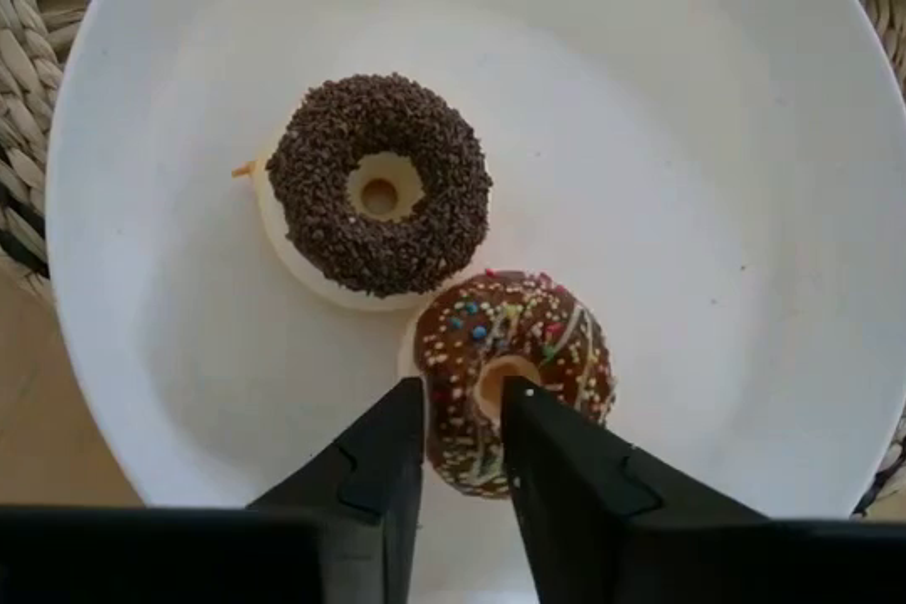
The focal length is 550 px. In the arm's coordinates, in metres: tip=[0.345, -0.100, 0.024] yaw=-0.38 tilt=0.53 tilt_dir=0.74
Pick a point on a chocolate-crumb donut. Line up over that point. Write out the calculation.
Chocolate-crumb donut: at (378, 185)
Going straight down, the gripper lands at: (447, 402)
Offset right in the image ≈ -0.014 m
Offset up in the image ≈ 0.044 m
Image right, in the arm's axes = (cos(yaw), sin(yaw)) = (cos(-0.38), sin(-0.38)) = (0.929, -0.371)
Image up, in the arm's axes = (-sin(yaw), cos(yaw)) = (0.371, 0.929)
Move = offset right * image right + offset up * image up = -0.014 * (0.929, -0.371) + 0.044 * (0.371, 0.929) = (0.003, 0.046) m
Target = tip + move = (0.345, -0.100) + (0.003, 0.046) = (0.348, -0.054) m
Length of the move = sqrt(0.003^2 + 0.046^2) = 0.046 m
Lined up before moving (within 0.02 m)? 0.046 >= 0.02, so no
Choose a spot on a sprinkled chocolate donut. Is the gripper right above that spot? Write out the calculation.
Sprinkled chocolate donut: at (551, 329)
Going straight down, the gripper lands at: (447, 402)
Offset right in the image ≈ 0.018 m
Offset up in the image ≈ 0.014 m
Image right, in the arm's axes = (cos(yaw), sin(yaw)) = (cos(-0.38), sin(-0.38)) = (0.929, -0.371)
Image up, in the arm's axes = (-sin(yaw), cos(yaw)) = (0.371, 0.929)
Move = offset right * image right + offset up * image up = 0.018 * (0.929, -0.371) + 0.014 * (0.371, 0.929) = (0.022, 0.006) m
Target = tip + move = (0.345, -0.100) + (0.022, 0.006) = (0.367, -0.094) m
Length of the move = sqrt(0.022^2 + 0.006^2) = 0.023 m
Lined up (within 0.02 m)? 0.023 >= 0.02, so no
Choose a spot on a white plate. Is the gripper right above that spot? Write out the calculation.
White plate: at (158, 252)
Going straight down, the gripper lands at: (447, 402)
Offset right in the image ≈ -0.057 m
Offset up in the image ≈ 0.030 m
Image right, in the arm's axes = (cos(yaw), sin(yaw)) = (cos(-0.38), sin(-0.38)) = (0.929, -0.371)
Image up, in the arm's axes = (-sin(yaw), cos(yaw)) = (0.371, 0.929)
Move = offset right * image right + offset up * image up = -0.057 * (0.929, -0.371) + 0.030 * (0.371, 0.929) = (-0.042, 0.049) m
Target = tip + move = (0.345, -0.100) + (-0.042, 0.049) = (0.303, -0.051) m
Length of the move = sqrt((-0.042)^2 + 0.049^2) = 0.065 m
Lined up (within 0.02 m)? 0.065 >= 0.02, so no
